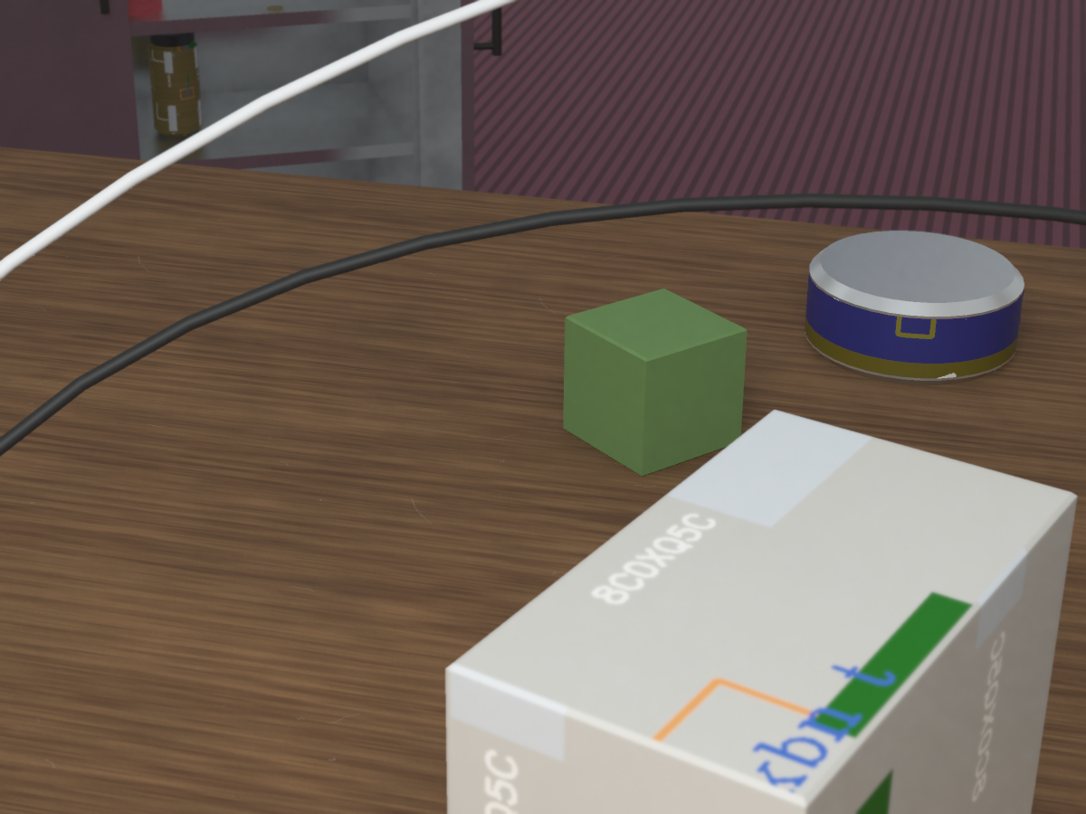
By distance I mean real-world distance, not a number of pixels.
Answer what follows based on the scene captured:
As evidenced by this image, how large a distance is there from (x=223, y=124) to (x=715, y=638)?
0.209 meters

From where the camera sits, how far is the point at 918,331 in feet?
2.487

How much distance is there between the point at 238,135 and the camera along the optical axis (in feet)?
8.350

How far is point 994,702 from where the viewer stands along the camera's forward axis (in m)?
0.325

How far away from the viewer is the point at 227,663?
1.944ft

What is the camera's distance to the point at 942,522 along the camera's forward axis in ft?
1.071

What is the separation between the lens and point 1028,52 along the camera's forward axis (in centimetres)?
363.2

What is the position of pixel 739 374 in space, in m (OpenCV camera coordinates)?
(0.071, -0.012, 0.712)

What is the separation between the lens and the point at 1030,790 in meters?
0.361

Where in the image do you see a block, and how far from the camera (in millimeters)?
(653,380), 686 millimeters

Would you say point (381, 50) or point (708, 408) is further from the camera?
point (708, 408)

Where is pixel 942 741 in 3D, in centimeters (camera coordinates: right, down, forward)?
(6.1, 5.1, 30.5)

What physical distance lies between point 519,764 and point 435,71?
2.099m

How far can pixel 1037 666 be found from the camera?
1.125ft

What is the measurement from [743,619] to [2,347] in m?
0.558

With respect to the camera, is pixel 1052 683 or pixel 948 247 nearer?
pixel 1052 683

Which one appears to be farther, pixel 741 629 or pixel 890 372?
pixel 890 372

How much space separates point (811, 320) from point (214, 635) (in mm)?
299
